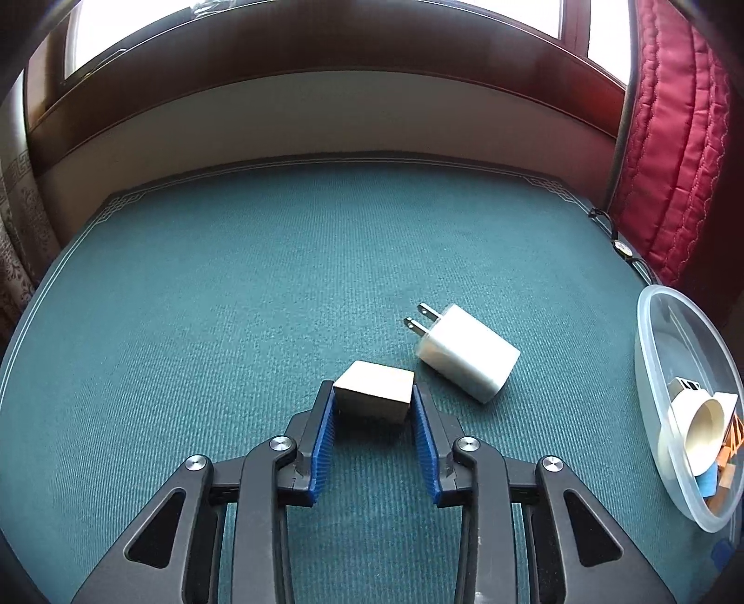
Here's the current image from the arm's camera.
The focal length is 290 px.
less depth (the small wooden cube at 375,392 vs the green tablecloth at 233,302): The small wooden cube
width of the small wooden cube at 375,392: 31 mm
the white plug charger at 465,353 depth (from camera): 124 mm
